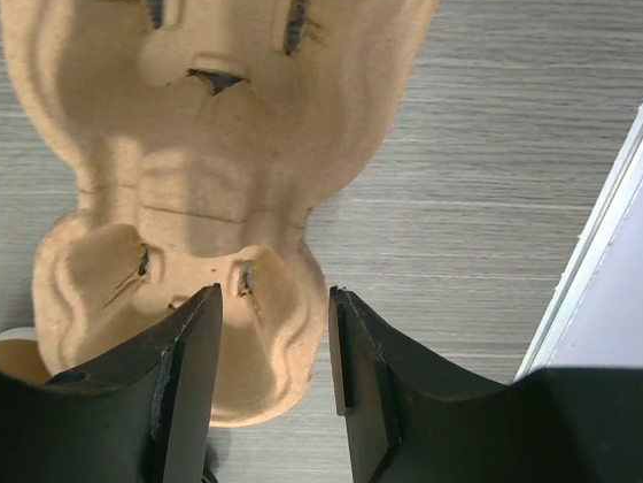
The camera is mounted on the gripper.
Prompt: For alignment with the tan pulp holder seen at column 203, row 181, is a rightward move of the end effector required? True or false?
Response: False.

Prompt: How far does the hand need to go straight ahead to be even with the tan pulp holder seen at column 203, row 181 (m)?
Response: 0.016m.

